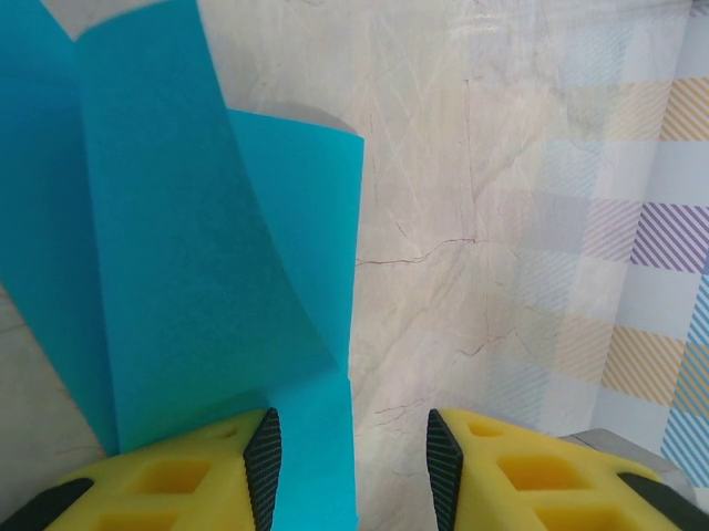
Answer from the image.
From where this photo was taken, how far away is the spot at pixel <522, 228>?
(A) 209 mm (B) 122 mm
(A)
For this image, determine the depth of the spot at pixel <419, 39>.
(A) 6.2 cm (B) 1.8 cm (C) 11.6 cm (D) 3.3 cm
(C)
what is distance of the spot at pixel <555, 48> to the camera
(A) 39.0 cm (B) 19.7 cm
(B)
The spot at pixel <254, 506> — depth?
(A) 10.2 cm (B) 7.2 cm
(B)
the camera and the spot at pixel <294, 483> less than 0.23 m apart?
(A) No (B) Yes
(B)
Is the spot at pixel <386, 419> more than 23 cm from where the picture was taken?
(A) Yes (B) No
(B)
